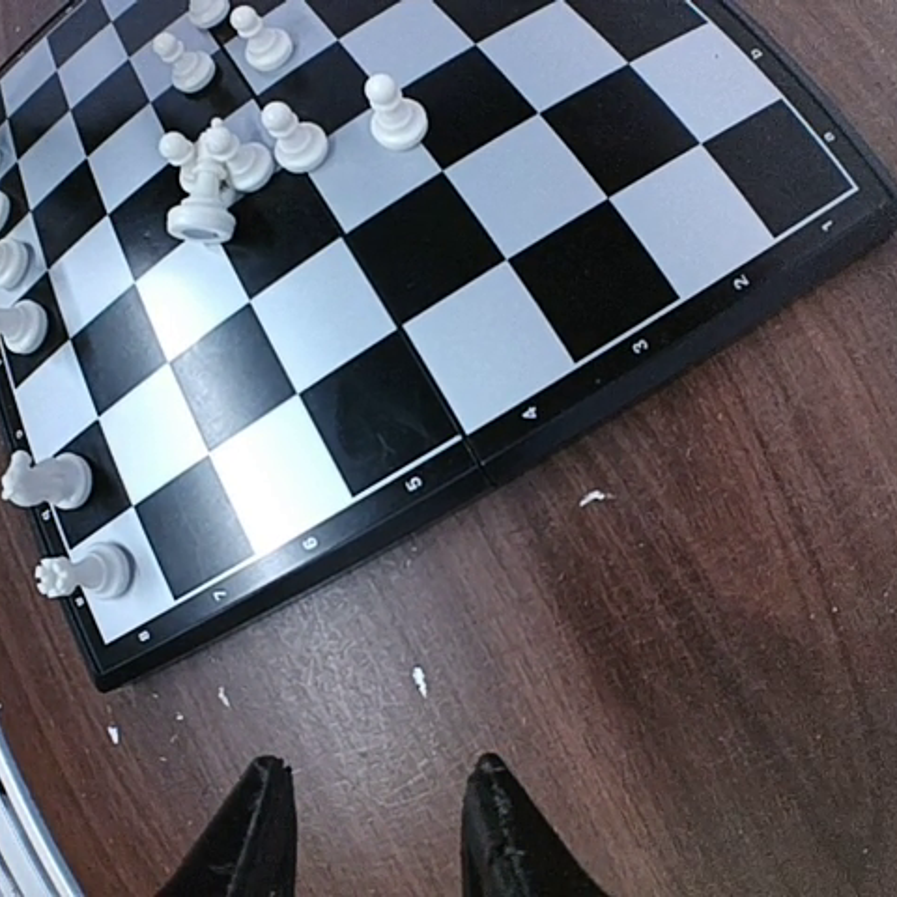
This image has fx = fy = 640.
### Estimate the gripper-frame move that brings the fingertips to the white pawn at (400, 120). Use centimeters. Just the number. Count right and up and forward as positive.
(0.7, 10.4, 11.5)

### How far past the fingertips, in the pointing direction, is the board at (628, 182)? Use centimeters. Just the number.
9.6

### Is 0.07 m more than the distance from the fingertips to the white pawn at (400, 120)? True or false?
false

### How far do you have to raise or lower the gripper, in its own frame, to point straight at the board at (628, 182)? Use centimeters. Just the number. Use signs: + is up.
9.1

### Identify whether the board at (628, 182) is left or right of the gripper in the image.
right

